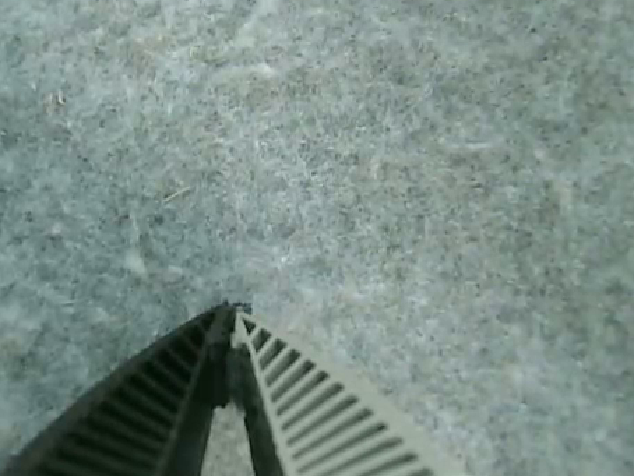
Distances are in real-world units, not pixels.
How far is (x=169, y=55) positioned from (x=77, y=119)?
0.03 meters

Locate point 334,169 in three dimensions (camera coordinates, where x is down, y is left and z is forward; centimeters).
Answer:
(-1.5, -0.4, 13.9)

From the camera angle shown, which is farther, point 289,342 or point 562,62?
point 562,62

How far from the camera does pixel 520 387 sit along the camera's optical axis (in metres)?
0.14

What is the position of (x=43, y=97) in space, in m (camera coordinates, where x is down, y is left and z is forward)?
(-0.031, 0.061, 0.136)

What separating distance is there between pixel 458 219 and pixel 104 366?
82 millimetres

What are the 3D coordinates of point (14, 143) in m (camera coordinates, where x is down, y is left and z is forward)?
(-0.021, 0.067, 0.135)

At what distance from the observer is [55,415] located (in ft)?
0.43

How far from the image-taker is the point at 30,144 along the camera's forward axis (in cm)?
13.5

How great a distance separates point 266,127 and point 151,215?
3.2 centimetres

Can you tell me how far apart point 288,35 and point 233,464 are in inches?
3.70

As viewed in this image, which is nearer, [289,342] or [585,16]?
[289,342]

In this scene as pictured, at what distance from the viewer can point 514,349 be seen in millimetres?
138

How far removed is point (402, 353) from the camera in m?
0.14

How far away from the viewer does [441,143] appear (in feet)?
0.46

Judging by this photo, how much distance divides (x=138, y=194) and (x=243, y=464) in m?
0.06

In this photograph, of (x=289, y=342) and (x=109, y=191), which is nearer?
(x=289, y=342)

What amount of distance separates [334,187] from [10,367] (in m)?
0.08

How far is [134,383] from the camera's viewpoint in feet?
0.33

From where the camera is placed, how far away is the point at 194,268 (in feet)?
0.44

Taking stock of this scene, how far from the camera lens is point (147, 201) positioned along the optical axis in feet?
0.45
